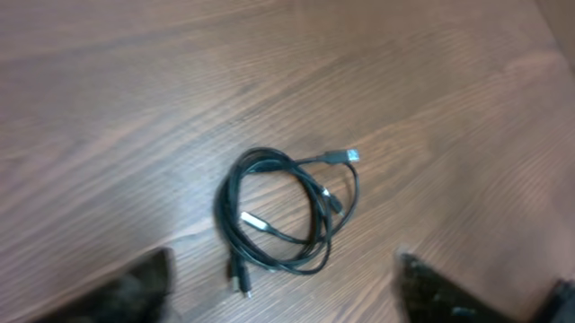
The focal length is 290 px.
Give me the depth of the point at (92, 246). 10.2in.
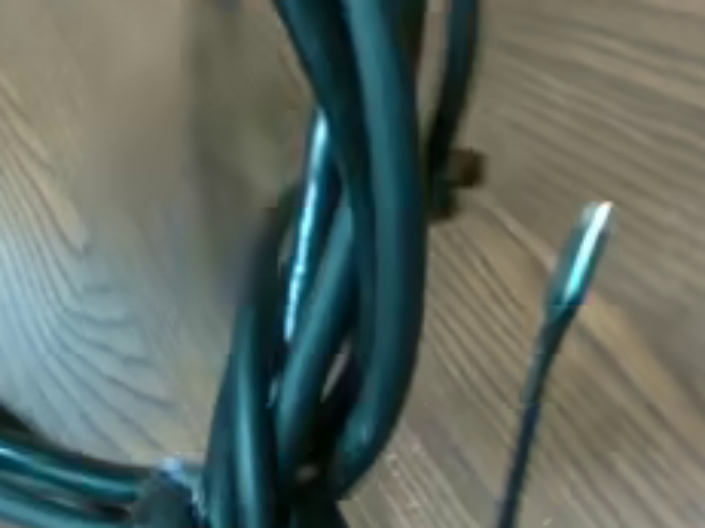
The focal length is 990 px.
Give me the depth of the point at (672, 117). 14.2in.
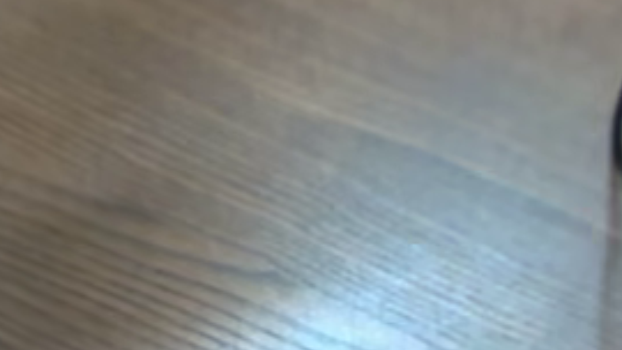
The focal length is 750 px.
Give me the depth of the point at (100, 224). 14.1in.
